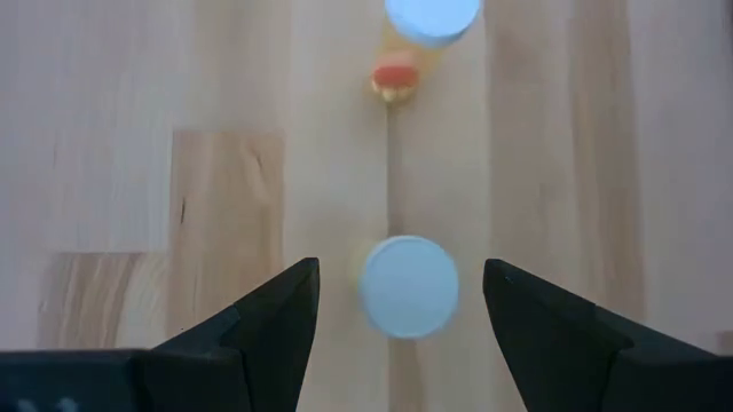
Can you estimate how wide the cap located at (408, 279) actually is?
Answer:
25 mm
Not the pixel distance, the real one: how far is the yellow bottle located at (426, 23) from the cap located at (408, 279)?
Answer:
68 mm
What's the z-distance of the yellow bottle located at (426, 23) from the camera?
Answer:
99 mm
